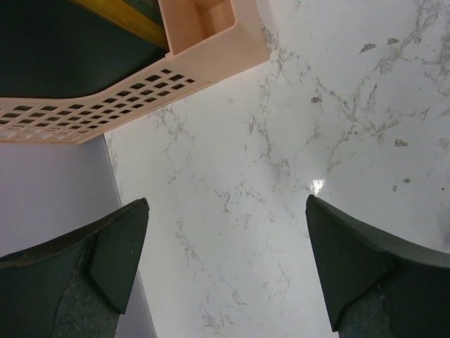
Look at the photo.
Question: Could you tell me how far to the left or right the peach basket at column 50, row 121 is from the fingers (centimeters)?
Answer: left 20.0 centimeters

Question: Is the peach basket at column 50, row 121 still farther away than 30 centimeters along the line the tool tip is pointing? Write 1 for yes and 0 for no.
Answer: 0

